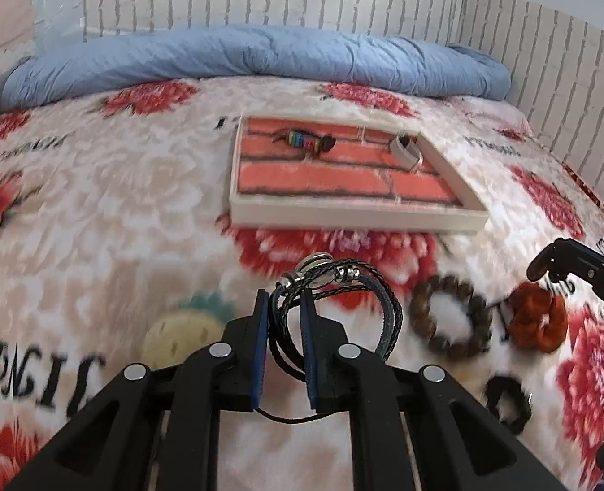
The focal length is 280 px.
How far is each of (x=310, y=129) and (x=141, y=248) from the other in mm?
331

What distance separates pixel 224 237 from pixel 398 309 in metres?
0.181

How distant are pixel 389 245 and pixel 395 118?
38.2cm

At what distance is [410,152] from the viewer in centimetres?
43.2

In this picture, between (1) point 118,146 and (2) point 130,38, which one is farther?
(2) point 130,38

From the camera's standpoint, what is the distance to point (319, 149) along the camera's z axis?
0.381 metres

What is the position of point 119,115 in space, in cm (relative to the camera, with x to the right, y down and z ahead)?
(-37.8, -26.9, 43.7)

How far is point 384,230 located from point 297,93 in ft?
1.541

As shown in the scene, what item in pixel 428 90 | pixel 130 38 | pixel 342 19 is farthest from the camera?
pixel 342 19

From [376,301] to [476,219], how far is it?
0.194 metres

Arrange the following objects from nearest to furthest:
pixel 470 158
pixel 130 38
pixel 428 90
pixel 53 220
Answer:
pixel 53 220 → pixel 470 158 → pixel 130 38 → pixel 428 90

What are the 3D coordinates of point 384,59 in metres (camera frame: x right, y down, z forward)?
(0.279, -0.592, 0.722)

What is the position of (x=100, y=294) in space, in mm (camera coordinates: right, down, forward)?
(-169, 44, 187)

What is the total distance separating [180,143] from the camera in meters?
0.370

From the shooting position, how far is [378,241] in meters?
0.290

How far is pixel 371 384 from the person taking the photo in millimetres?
64

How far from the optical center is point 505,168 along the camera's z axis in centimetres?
51.3

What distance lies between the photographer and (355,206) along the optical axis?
0.876 feet

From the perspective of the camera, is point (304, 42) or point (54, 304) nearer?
point (54, 304)

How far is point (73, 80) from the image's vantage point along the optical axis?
0.488m

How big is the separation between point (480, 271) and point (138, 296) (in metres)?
0.357

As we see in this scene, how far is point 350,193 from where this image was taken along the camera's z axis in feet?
1.101

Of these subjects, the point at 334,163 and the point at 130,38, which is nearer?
the point at 334,163
